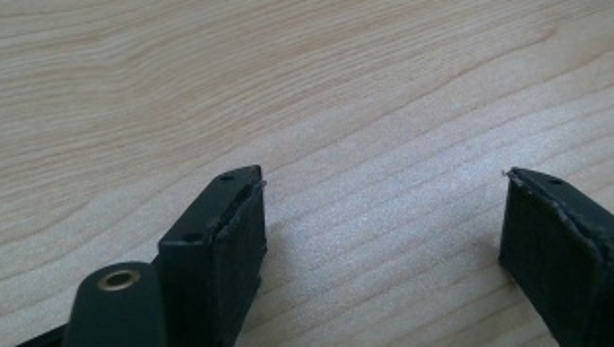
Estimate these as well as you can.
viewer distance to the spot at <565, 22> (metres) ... 0.141
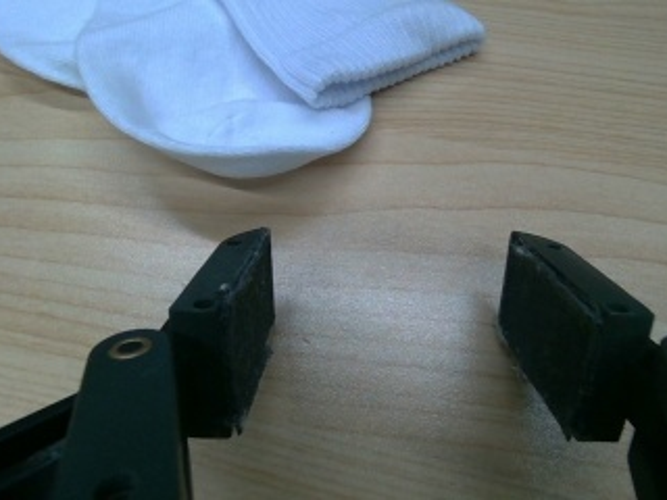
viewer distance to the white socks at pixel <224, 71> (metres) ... 0.138
